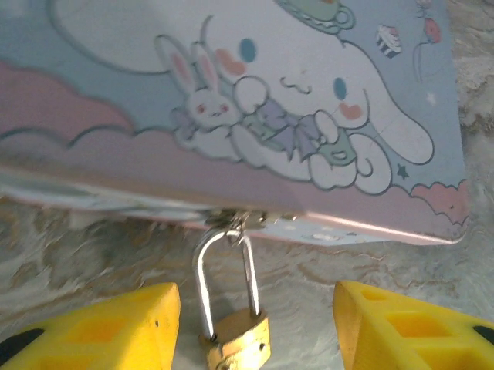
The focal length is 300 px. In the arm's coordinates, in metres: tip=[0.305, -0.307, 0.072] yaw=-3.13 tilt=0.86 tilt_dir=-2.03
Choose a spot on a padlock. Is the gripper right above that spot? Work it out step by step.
Padlock: pixel (238, 341)
Where the gripper would land: (200, 291)
Offset right in the picture ≈ 0.010 m
Offset up in the picture ≈ -0.018 m
Picture right, in the arm's axes = (cos(yaw), sin(yaw)) = (cos(-3.13), sin(-3.13)) = (-1.000, -0.012)
Picture up, in the arm's axes = (-sin(yaw), cos(yaw)) = (0.012, -1.000)
Move = offset right × picture right + offset up × picture up = 0.010 × (-1.000, -0.012) + (-0.018) × (0.012, -1.000) = (-0.010, 0.018) m
Goal = tip + move = (0.305, -0.307) + (-0.010, 0.018) = (0.295, -0.289) m
Length of the move = √((-0.010)² + 0.018²) = 0.021 m
Lined up (within 0.02 m)? 0.021 ≥ 0.02, so no
